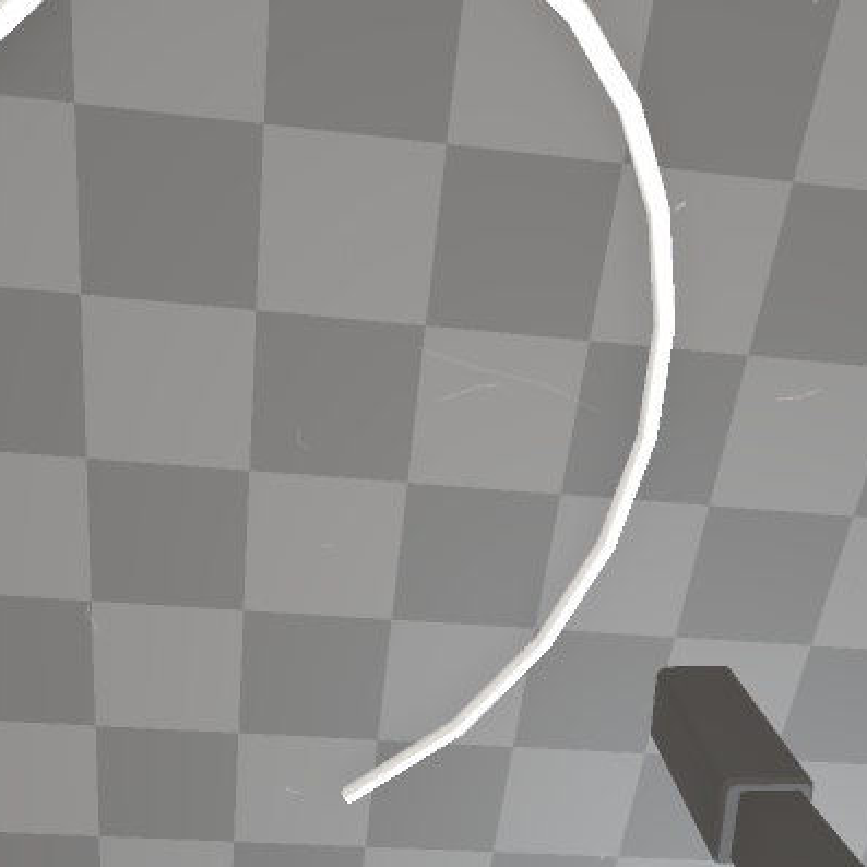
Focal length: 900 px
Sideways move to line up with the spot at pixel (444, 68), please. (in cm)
Around 2.5cm right.
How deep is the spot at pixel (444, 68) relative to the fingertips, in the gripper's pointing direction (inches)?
Still 5.0in.
